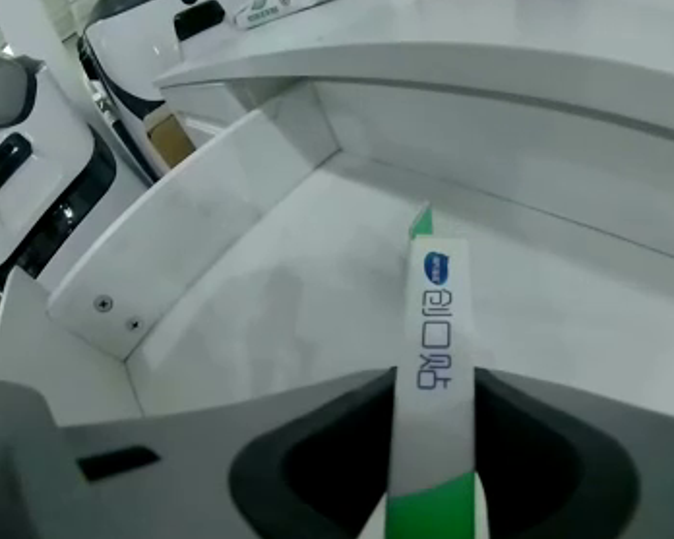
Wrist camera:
Which is at a greater distance from the camera, the surface at [489, 243] or the surface at [454, 379]?
Answer: surface at [489, 243]
How far does the camera sit from the surface at [365, 262]? Answer in cm. Digits only.
Answer: 20.3
Which object lies further away from the lens, the white-and-green stick packet at pixel [436, 390] or the surface at [241, 66]?
Answer: surface at [241, 66]
Does the surface at [217, 101] appear deeper in the image than the surface at [485, 359]?
Answer: Yep
please estimate depth for the surface at [487, 212]
Answer in cm. Digits only.
Answer: 18.2
how far away is the white-and-green stick packet at pixel [436, 390] from the surface at [489, 243]
Answer in cm. Digits only.
Answer: 11.9
What's the distance between the surface at [365, 262] and the surface at [241, 66]? Answer in cm. Digits only.
Answer: 16.9
